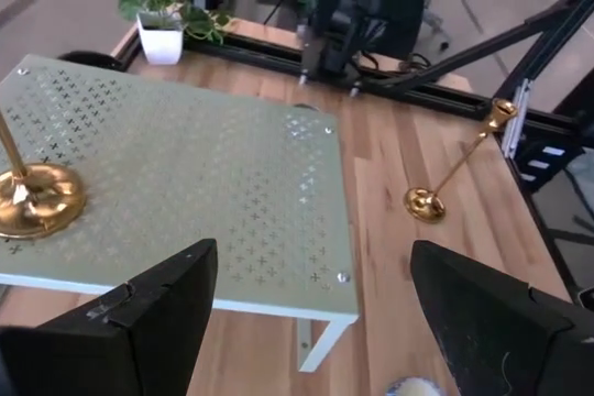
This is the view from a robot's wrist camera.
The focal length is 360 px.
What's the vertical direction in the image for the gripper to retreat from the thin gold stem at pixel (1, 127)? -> down
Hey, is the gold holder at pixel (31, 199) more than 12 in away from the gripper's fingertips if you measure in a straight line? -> Nope
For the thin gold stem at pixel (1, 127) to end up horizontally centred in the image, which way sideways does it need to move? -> right
